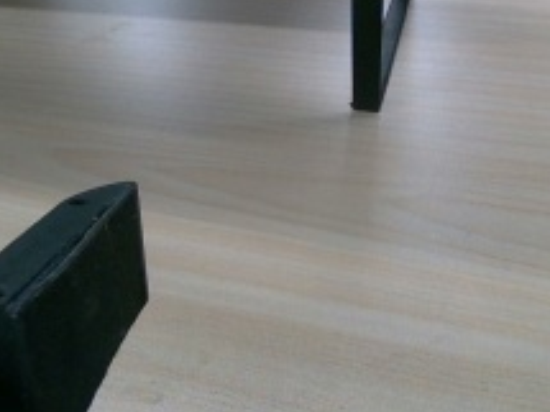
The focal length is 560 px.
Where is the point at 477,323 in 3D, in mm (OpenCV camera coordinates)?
(72, 42, 195)

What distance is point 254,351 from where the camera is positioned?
191 mm

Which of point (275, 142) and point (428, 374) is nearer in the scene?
point (428, 374)

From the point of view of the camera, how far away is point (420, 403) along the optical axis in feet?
0.56

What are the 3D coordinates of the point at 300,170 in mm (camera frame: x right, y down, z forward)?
(13, -18, 276)

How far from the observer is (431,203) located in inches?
9.87

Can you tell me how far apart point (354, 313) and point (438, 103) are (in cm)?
17.3

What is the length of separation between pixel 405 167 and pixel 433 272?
0.243 feet

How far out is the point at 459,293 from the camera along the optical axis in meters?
0.21

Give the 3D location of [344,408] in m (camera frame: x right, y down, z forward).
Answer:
(0.021, 0.061, 0.172)

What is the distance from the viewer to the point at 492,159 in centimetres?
27.6

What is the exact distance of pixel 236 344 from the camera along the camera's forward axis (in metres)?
0.19

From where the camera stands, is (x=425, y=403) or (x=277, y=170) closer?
(x=425, y=403)

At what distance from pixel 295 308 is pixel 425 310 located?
47 millimetres

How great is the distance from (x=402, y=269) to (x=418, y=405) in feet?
0.20

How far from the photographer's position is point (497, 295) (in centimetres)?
20.4

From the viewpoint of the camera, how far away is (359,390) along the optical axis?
17.7cm

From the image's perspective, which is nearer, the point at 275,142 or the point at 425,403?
the point at 425,403

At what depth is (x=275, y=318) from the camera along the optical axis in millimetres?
202

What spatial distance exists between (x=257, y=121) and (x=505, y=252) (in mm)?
155
